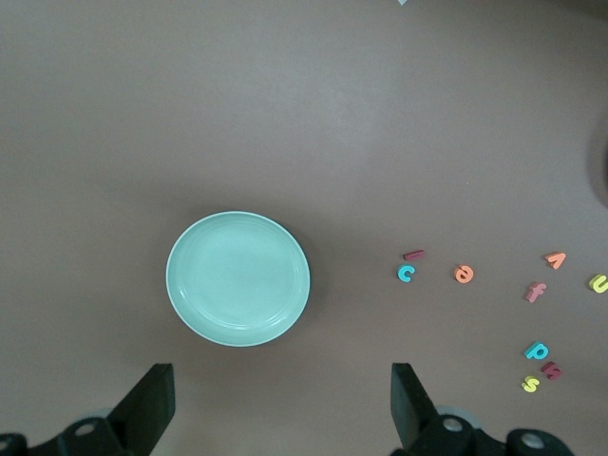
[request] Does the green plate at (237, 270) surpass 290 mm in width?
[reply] Nope
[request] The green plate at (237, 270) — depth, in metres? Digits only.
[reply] 0.523
